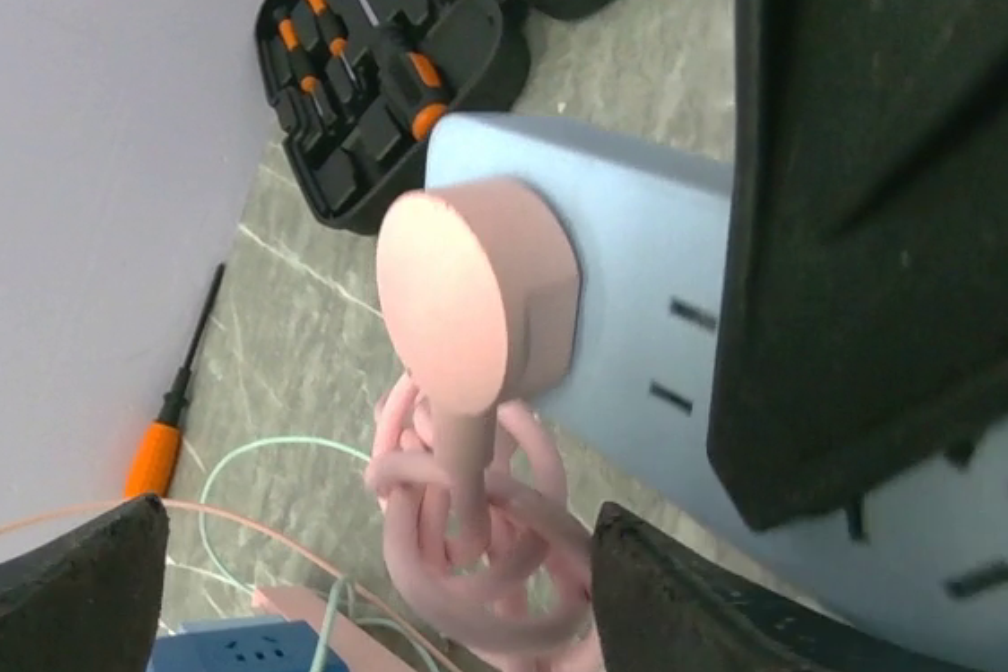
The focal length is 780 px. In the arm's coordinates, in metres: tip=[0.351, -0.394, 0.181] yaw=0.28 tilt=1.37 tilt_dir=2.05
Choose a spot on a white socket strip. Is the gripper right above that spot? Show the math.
White socket strip: at (1007, 574)
Going straight down, the gripper lands at: (378, 513)
Gap right in the picture: about 0.094 m
Gap up in the picture: about -0.025 m
Picture right, in the arm's axes = (cos(yaw), sin(yaw)) = (cos(0.28), sin(0.28)) = (0.961, 0.276)
Picture up, in the arm's axes = (-sin(yaw), cos(yaw)) = (-0.276, 0.961)
Move = gap right * picture right + gap up * picture up = 0.094 * (0.961, 0.276) + (-0.025) * (-0.276, 0.961) = (0.097, 0.002) m
New position = tip + move = (0.351, -0.394) + (0.097, 0.002) = (0.448, -0.392) m
Length of the move = sqrt(0.097^2 + 0.002^2) = 0.097 m
Lined up (within 0.02 m)? 0.097 >= 0.02, so no
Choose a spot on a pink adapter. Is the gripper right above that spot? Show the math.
Pink adapter: at (477, 275)
Going straight down, the gripper lands at: (378, 513)
Gap right in the picture: about 0.046 m
Gap up in the picture: about 0.020 m
Picture right, in the arm's axes = (cos(yaw), sin(yaw)) = (cos(0.28), sin(0.28)) = (0.961, 0.276)
Picture up, in the arm's axes = (-sin(yaw), cos(yaw)) = (-0.276, 0.961)
Move = gap right * picture right + gap up * picture up = 0.046 * (0.961, 0.276) + 0.020 * (-0.276, 0.961) = (0.039, 0.032) m
New position = tip + move = (0.351, -0.394) + (0.039, 0.032) = (0.390, -0.362) m
Length of the move = sqrt(0.039^2 + 0.032^2) = 0.050 m
Lined up (within 0.02 m)? 0.050 >= 0.02, so no
